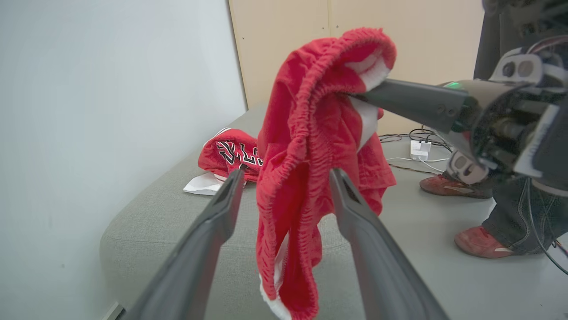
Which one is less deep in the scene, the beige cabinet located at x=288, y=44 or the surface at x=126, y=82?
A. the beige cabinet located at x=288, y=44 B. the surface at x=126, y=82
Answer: B
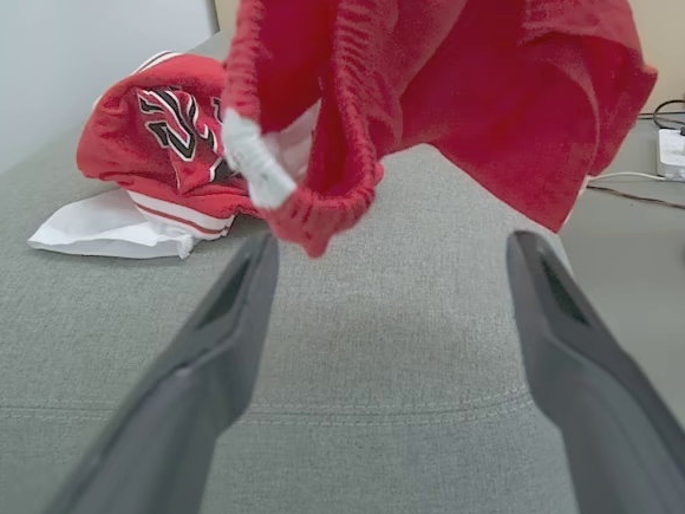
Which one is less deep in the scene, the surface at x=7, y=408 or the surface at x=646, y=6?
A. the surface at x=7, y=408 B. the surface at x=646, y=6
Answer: A
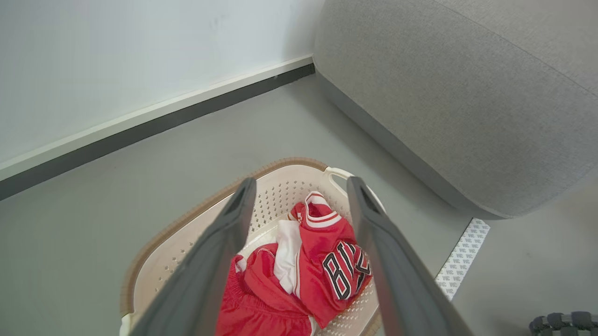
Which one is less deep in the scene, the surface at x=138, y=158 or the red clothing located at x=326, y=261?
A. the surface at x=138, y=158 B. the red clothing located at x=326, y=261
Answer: B
